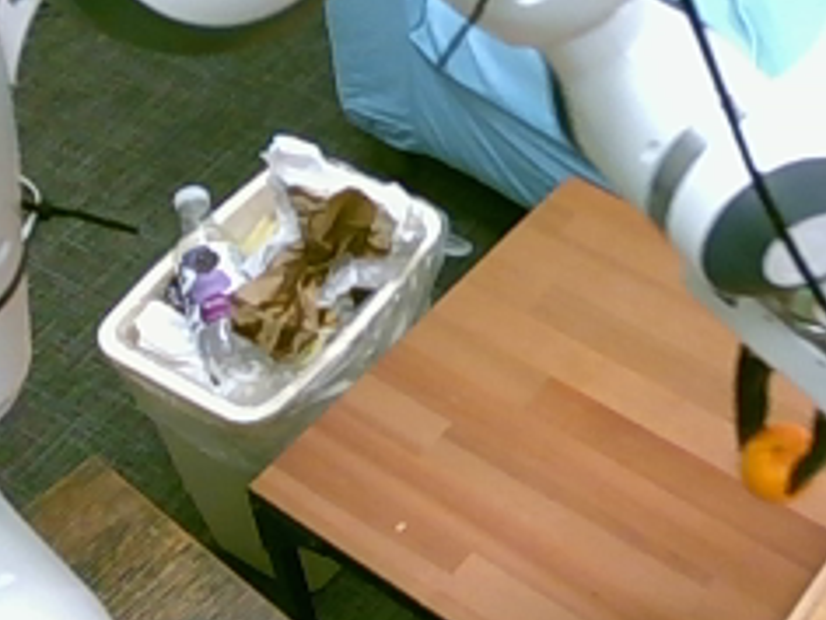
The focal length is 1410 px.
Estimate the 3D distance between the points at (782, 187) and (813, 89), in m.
0.058
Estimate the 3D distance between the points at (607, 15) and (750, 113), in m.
0.200
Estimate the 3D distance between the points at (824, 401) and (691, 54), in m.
0.255
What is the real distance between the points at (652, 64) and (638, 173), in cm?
5.7
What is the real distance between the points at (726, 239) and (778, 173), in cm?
4.1
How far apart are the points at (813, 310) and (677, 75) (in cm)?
16.7
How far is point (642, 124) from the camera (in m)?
0.723
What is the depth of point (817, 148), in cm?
68.6
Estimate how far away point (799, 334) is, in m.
0.855
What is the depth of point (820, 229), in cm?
69.0
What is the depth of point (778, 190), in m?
0.675
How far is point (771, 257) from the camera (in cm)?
68.8
